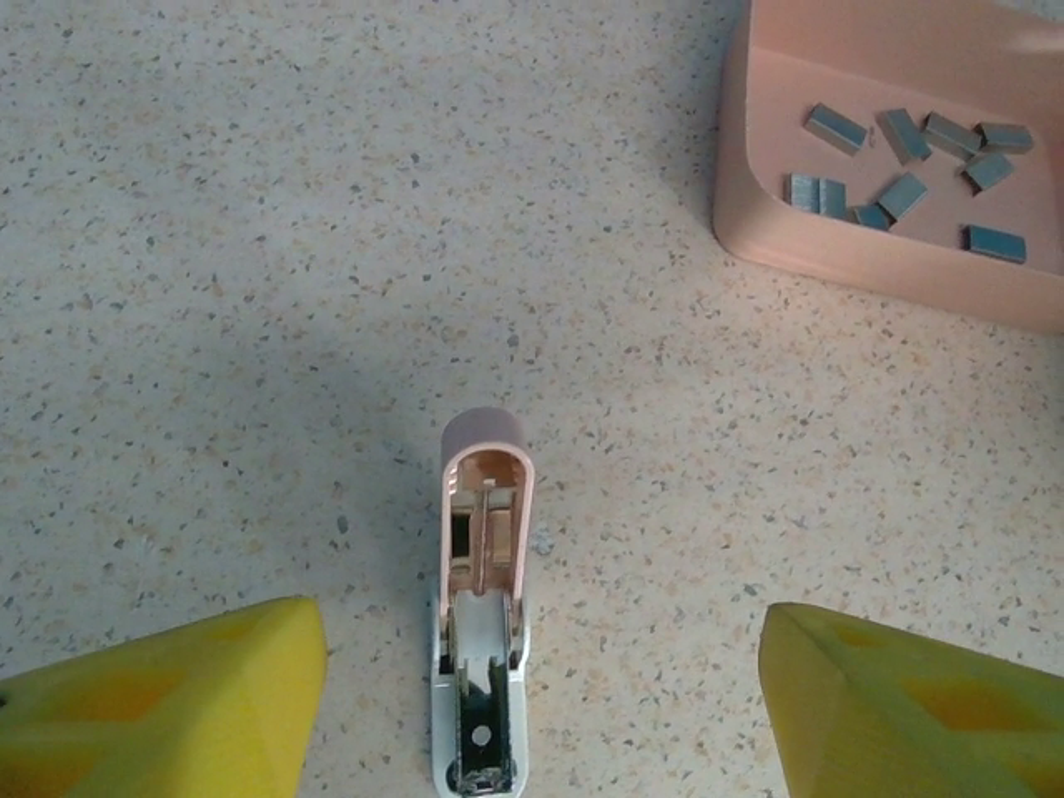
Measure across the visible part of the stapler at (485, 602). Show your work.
Actual size ≈ 2.3 cm
Opposite edges: (438, 601), (522, 603)
Size in the image = √((522 - 438)² + (603 - 601)²) = 84 px
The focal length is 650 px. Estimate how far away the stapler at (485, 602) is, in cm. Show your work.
Depth = focal length · actual size / size in the image = 650 · 2.3 / 84 = 17.8 cm
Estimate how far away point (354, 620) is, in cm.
19.5
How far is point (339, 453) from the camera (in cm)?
21.0
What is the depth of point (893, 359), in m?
0.258
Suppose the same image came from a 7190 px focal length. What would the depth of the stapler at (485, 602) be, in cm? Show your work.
Depth = focal length · actual size / size in the image = 7190 · 2.3 / 84 = 196.9 cm
